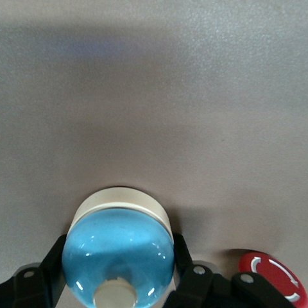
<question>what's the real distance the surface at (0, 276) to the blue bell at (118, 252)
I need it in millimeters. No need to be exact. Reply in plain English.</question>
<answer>Roughly 105 mm.</answer>
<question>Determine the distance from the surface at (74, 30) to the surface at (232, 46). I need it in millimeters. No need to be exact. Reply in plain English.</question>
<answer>I'd say 71 mm.</answer>
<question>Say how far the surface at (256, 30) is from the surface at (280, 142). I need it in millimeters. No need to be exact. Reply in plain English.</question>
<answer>Around 57 mm, point to point.</answer>
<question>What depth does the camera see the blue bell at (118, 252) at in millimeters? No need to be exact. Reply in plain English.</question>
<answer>Looks like 110 mm.</answer>
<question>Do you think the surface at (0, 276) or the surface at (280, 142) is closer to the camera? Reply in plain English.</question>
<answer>The surface at (280, 142).</answer>
